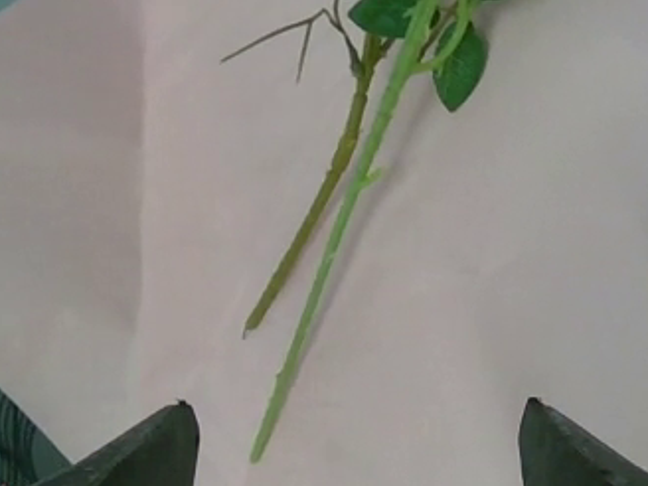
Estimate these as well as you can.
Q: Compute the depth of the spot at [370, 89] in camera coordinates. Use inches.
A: 13.4 in
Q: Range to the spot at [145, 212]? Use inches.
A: 20.5 in
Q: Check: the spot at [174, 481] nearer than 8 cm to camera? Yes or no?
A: No
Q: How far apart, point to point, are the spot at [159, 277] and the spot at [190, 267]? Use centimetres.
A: 4.2 cm
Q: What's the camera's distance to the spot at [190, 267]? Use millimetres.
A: 471 mm
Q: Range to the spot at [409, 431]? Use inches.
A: 12.3 in
